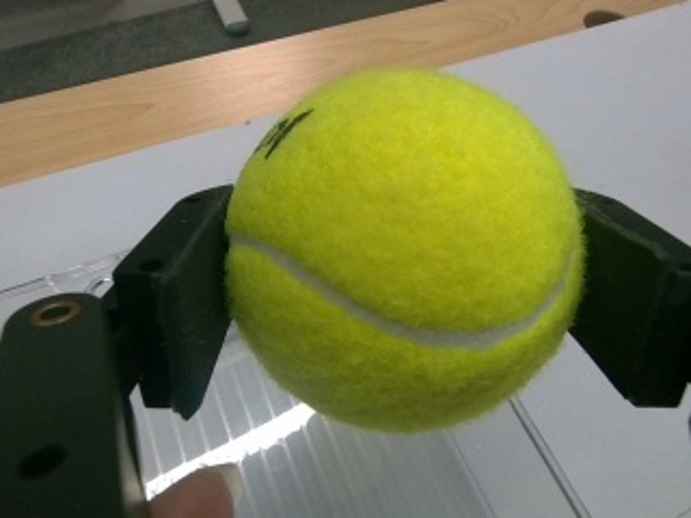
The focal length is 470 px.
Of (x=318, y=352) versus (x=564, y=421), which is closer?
(x=318, y=352)

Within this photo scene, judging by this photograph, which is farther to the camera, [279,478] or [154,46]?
[154,46]

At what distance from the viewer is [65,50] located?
1337mm

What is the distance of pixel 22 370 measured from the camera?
0.064 m

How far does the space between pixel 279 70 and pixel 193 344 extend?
32.8 centimetres

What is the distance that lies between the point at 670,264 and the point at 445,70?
12.18 inches

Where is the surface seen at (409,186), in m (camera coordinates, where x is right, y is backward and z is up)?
(0.010, -0.073, 0.011)

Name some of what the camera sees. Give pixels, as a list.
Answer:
- clear tray [262, 443]

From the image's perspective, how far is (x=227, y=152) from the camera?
0.966ft

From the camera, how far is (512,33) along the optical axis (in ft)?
1.343

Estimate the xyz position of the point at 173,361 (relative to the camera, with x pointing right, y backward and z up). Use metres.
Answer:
(-0.029, -0.080, -0.017)

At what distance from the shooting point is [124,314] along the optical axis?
79 mm

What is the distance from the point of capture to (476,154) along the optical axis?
76mm

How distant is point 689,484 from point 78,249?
32.3cm

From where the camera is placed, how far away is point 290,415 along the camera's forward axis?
0.213 m

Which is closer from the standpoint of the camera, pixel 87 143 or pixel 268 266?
pixel 268 266

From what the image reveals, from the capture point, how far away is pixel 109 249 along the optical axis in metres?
0.256

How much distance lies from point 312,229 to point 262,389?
0.159 m
